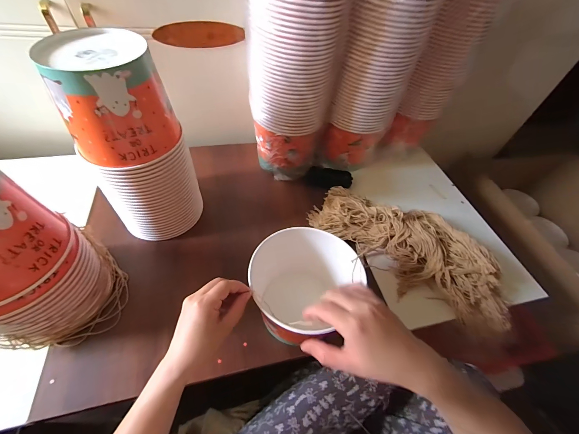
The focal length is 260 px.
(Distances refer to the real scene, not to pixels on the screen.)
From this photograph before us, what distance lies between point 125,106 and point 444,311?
628mm

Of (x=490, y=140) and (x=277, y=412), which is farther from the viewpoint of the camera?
(x=490, y=140)

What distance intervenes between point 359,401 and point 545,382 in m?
0.843

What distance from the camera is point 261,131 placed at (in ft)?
2.038

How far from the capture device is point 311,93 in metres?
0.509

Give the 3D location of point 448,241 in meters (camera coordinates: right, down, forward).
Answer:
(0.333, 0.051, 0.551)

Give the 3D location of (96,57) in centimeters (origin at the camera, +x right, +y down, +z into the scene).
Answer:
(-25.3, -20.9, 34.3)

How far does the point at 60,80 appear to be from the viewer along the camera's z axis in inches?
12.10

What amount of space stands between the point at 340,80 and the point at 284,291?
0.446 metres

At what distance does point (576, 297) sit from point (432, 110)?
25.12 inches

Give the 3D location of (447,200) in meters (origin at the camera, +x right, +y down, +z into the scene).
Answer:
(0.430, -0.044, 0.712)

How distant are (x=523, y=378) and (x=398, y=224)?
32.98 inches

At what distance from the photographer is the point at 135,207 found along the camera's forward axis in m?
0.462

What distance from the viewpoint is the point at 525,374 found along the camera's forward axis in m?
0.875

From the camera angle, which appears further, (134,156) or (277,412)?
(277,412)

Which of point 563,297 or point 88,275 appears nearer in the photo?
point 88,275

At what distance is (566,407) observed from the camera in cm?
79.3

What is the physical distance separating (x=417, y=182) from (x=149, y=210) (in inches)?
26.48

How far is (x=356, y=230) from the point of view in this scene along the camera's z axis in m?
0.565

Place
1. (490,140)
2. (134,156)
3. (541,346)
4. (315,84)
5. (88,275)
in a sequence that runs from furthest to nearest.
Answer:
1. (490,140)
2. (541,346)
3. (315,84)
4. (88,275)
5. (134,156)

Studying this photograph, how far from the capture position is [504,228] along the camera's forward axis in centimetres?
91.4

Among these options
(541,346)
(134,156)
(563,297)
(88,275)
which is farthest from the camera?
(541,346)

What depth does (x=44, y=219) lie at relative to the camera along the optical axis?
0.344 metres
